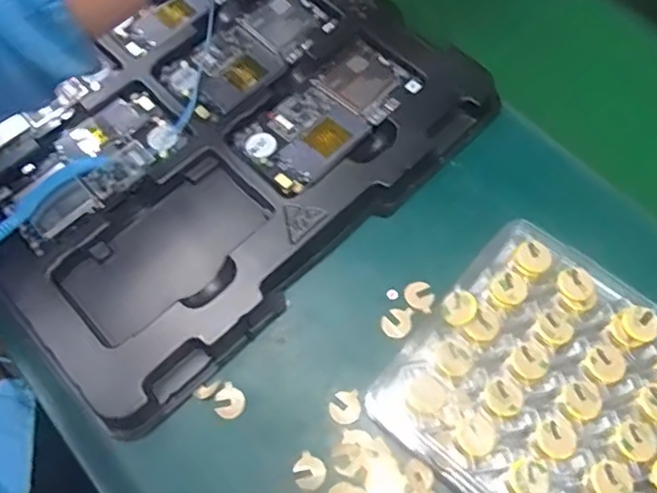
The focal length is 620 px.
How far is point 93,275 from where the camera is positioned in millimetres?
402

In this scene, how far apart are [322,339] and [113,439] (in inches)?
5.41

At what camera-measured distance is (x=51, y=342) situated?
15.07 inches

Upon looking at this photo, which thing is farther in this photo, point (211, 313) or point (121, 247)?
point (121, 247)

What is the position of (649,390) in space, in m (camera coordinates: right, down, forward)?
(0.169, 0.076, 0.324)

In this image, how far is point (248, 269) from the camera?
38.0 centimetres

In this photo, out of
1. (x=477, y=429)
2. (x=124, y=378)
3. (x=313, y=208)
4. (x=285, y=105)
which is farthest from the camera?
(x=285, y=105)

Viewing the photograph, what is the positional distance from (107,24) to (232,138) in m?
0.109

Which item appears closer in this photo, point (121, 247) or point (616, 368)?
point (616, 368)

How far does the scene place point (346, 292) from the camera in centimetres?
39.2

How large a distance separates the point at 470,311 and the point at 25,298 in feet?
0.915

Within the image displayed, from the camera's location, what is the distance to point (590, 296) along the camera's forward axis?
0.346m

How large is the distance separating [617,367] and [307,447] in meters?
0.176

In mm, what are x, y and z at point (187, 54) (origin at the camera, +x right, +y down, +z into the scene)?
(-105, -142, 457)

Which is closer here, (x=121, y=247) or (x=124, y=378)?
(x=124, y=378)

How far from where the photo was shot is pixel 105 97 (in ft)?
1.466

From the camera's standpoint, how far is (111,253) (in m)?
0.407

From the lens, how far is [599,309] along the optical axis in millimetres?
349

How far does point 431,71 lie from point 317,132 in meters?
0.094

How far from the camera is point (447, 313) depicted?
0.342 meters

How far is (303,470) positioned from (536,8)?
42.9 cm

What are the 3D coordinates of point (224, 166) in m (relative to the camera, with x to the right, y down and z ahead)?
(-0.071, -0.054, 0.421)

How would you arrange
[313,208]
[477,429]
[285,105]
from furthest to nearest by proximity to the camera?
1. [285,105]
2. [313,208]
3. [477,429]
